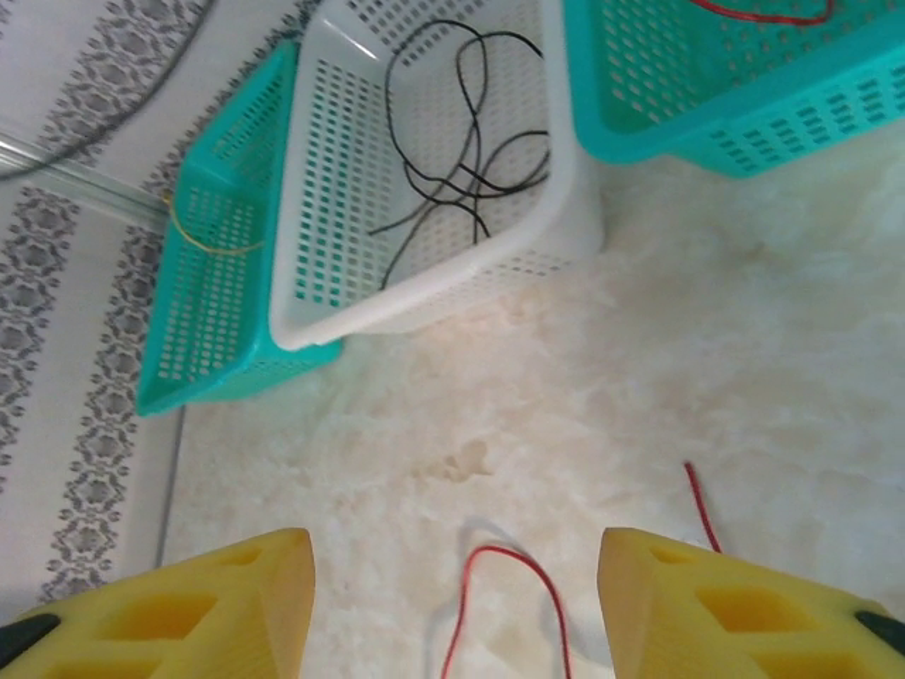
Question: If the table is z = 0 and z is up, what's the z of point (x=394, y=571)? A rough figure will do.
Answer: Its height is 0 millimetres.

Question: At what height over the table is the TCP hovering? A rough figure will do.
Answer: The drop is 221 millimetres.

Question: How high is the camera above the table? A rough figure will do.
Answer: The camera is at 294 millimetres.

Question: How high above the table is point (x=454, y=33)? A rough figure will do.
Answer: It's 16 millimetres up.

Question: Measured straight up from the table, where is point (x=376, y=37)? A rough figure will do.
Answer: Its height is 55 millimetres.

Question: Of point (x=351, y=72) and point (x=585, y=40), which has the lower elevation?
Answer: It's point (x=351, y=72).

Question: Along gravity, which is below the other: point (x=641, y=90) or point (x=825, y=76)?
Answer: Point (x=641, y=90) is lower.

